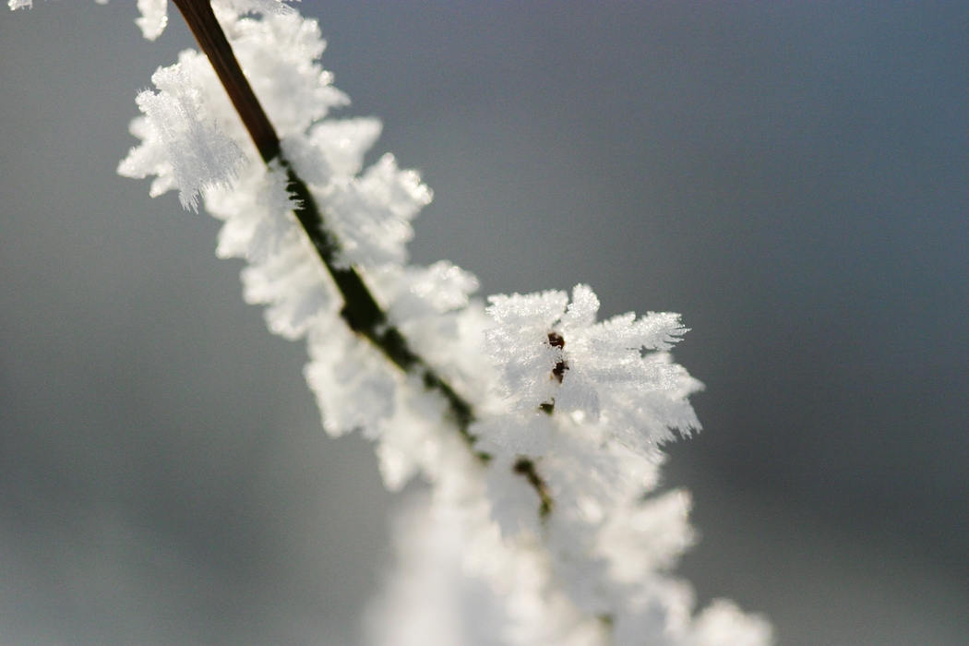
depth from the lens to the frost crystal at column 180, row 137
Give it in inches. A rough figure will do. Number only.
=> 2
